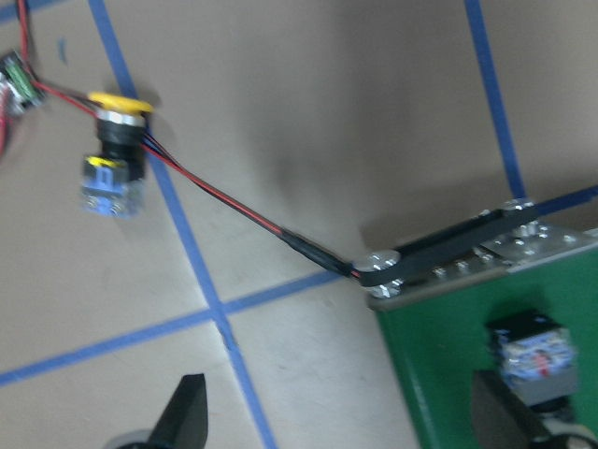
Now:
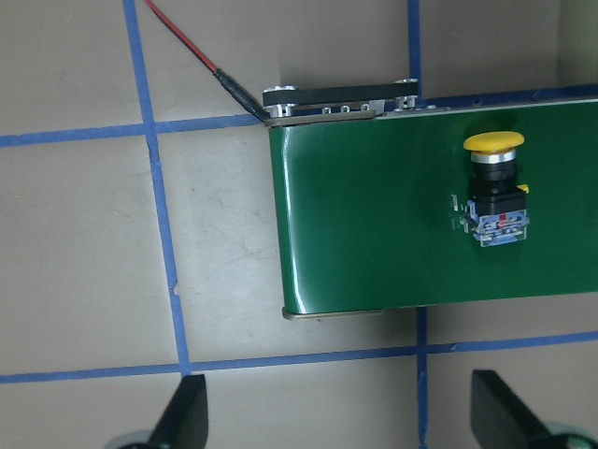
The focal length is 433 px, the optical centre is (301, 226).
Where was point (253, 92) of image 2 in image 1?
[329, 245]
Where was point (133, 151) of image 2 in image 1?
[203, 340]
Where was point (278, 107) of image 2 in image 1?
[382, 287]
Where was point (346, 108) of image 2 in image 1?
[463, 265]
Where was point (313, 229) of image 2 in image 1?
[457, 418]
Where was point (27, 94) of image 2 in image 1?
[73, 307]
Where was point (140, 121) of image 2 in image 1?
[204, 305]
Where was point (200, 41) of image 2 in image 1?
[255, 204]
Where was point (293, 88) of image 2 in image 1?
[394, 261]
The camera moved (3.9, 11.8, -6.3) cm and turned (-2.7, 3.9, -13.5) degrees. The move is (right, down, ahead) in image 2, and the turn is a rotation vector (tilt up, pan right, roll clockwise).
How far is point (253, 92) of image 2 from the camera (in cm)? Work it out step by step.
Same point in image 1: (329, 245)
Lens distortion: small
Corrected for the turn = (329, 245) rotated by (2.7, -3.9, 13.5) degrees = (297, 227)
Shift in y = 227 − 92 = 135 px
Pixels from centre = 227 − 226 = 1 px
Depth = (focal length × move down − pixels from centre × move ahead) / shift = (433 × 11.8 − 1 × (-6.3)) / 135 = (5109.4 − (-6.3)) / 135 = 5115.7 / 135 = 37.9 cm
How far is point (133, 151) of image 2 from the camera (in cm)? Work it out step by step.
Same point in image 1: (203, 340)
Lens distortion: small
Corrected for the turn = (203, 340) rotated by (2.7, -3.9, 13.5) degrees = (151, 291)
Shift in y = 291 − 151 = 140 px
Pixels from centre = 291 − 226 = 65 px
Depth = (focal length × move down − pixels from centre × move ahead) / shift = (433 × 11.8 − 65 × (-6.3)) / 140 = (5109.4 − (-409.5)) / 140 = 5518.9 / 140 = 39.4 cm
